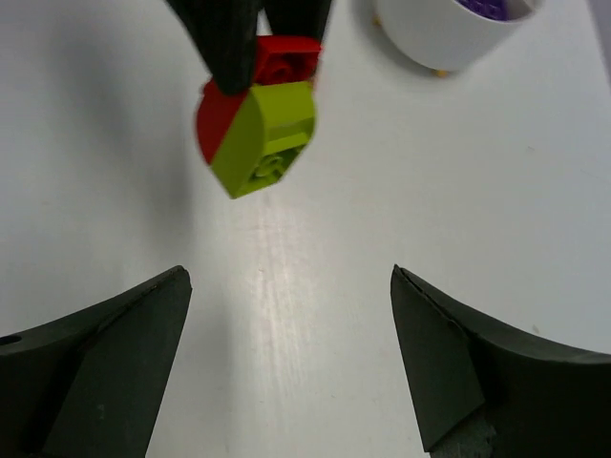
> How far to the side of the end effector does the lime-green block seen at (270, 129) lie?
left by 7 millimeters
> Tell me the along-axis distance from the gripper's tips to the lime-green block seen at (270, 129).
approx. 37 millimeters
